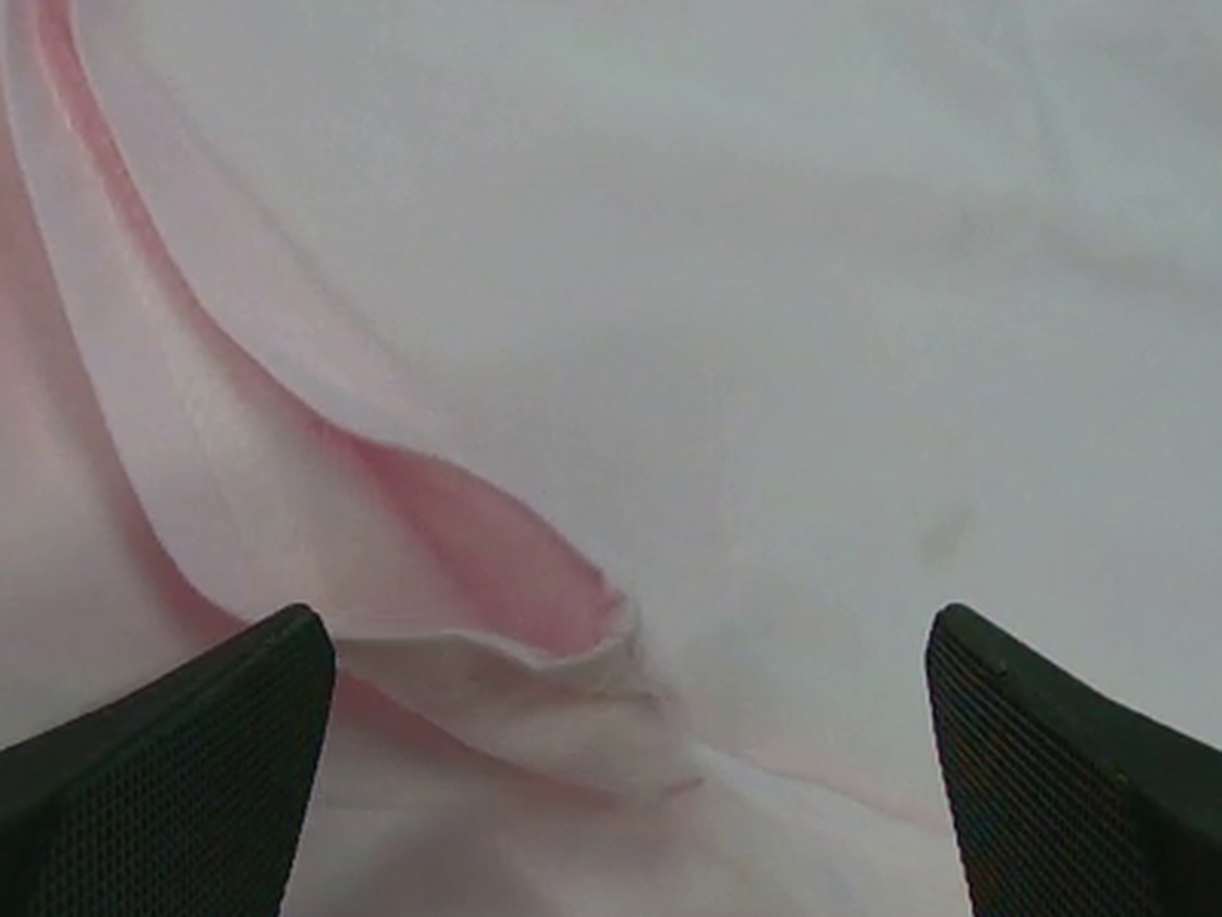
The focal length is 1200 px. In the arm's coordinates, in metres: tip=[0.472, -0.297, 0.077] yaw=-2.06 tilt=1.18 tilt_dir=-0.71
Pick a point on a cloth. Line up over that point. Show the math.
Cloth: pixel (607, 217)
Spot straight below the gripper: (522, 659)
Error right in the image ≈ 0.020 m
Error up in the image ≈ 0.083 m
Image right, in the arm's axes = (cos(yaw), sin(yaw)) = (cos(-2.06), sin(-2.06)) = (-0.470, -0.883)
Image up, in the arm's axes = (-sin(yaw), cos(yaw)) = (0.883, -0.470)
Move = error right × image right + error up × image up = 0.020 × (-0.470, -0.883) + 0.083 × (0.883, -0.470) = (0.064, -0.057) m
New position = tip + move = (0.472, -0.297) + (0.064, -0.057) = (0.536, -0.354) m
Length of the move = √(0.064² + (-0.057)²) = 0.086 m
Lined up to begin with (within 0.02 m)? 0.086 ≥ 0.02, so no
